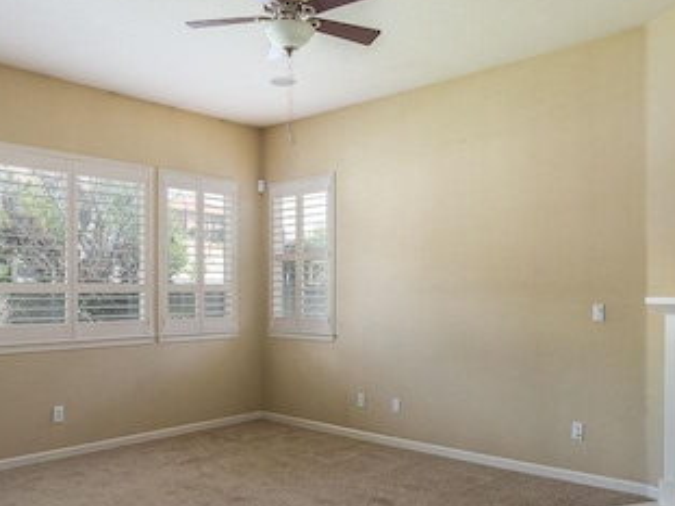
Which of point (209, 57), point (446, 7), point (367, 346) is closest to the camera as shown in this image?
point (446, 7)

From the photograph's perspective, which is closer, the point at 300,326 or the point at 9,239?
the point at 9,239

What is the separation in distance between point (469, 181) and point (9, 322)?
3822mm

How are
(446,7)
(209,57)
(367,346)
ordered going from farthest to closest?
1. (367,346)
2. (209,57)
3. (446,7)

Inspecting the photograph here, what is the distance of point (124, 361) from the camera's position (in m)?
5.46

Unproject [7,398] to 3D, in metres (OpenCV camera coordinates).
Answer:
(-2.57, 1.15, 4.72)

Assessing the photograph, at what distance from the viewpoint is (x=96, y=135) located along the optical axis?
17.9 feet

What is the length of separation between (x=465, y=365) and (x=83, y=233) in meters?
3.39

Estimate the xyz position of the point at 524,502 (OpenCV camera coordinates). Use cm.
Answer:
(121, 163, 392)

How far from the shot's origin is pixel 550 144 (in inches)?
184

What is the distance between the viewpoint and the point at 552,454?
4.50 meters

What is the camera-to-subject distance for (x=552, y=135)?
184 inches

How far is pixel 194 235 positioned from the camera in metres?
6.13

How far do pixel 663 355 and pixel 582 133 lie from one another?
1626mm

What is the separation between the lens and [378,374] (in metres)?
5.64

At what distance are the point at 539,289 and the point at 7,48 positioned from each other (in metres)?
4.26

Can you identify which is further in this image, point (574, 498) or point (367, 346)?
point (367, 346)

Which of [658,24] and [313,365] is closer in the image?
[658,24]

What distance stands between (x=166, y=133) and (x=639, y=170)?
4.06m

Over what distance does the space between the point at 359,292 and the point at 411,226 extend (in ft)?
2.70

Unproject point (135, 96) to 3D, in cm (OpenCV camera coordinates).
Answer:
(-182, -138, 571)

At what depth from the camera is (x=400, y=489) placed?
4.20 meters

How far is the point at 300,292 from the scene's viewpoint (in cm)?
635
